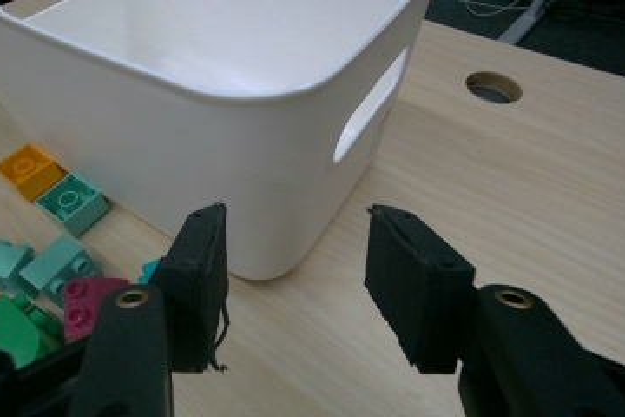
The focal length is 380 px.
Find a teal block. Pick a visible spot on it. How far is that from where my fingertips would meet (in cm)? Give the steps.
Where the fingertips would meet: pixel (294, 230), depth: about 11.2 cm
Teal block: pixel (72, 204), depth: about 25.1 cm
Forward = object depth - fingertip depth = 25.1 - 11.2 = 13.9 cm
Right of the fingertips: about -13.7 cm
Down from the fingertips: about -0.9 cm
Straight-line distance = sqrt(forward^2 + right^2 + down^2) = sqrt(13.9^2 + (-13.7)^2 + (-0.9)^2) = 19.5 cm
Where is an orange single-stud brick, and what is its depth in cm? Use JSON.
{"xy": [28, 169], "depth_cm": 27.1}
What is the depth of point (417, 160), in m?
0.297
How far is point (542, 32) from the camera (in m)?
1.527
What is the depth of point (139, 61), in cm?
35.7
